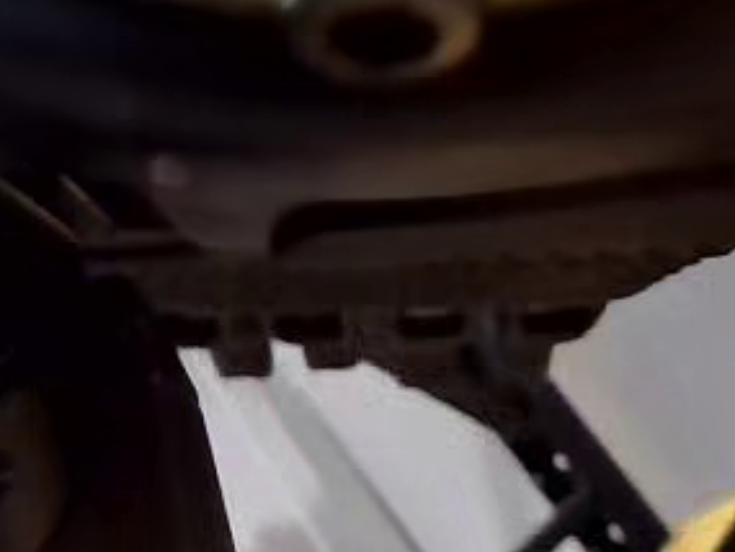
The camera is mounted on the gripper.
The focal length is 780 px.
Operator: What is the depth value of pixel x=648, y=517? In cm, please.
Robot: ~61.9 centimeters
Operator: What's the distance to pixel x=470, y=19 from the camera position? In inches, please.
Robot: ~1.9 inches
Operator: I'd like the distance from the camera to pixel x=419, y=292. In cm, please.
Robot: ~6.8 centimeters
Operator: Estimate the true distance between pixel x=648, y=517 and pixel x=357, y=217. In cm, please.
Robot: ~63.3 centimeters
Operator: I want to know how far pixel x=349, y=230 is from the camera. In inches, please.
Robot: ~2.4 inches
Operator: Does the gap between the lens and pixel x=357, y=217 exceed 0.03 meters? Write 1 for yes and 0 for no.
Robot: 1
